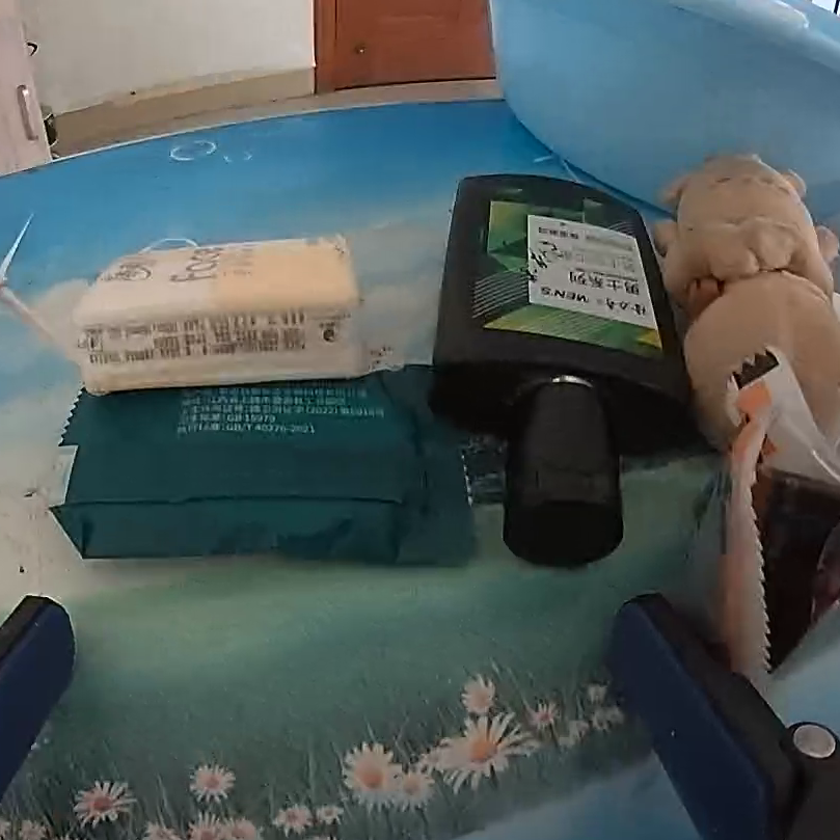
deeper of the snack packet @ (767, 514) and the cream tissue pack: The cream tissue pack.
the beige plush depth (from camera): 122 millimetres.
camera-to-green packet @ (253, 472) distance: 125 millimetres.
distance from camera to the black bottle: 133 millimetres.
